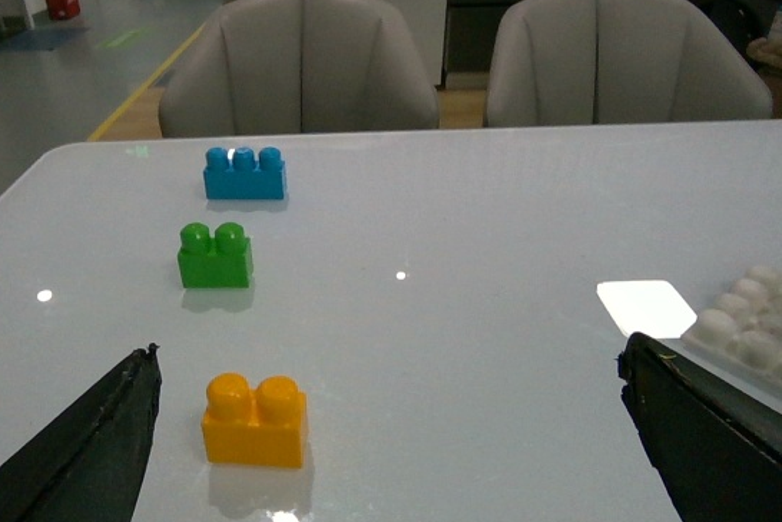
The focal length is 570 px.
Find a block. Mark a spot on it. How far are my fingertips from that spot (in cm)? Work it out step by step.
Where the fingertips would meet: pixel (373, 339), depth ≈ 10.2 cm
Block: pixel (252, 426), depth ≈ 35.7 cm
Forward = object depth − fingertip depth = 35.7 − 10.2 = 25.5 cm
Right of the fingertips ≈ -5.3 cm
Down from the fingertips ≈ 10.8 cm
Total distance = √(forward² + right² + down²) = √(25.5² + (-5.3)² + 10.8²) = 28.2 cm
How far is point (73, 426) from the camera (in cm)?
7.8
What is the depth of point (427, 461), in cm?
37.5
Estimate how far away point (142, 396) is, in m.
0.093
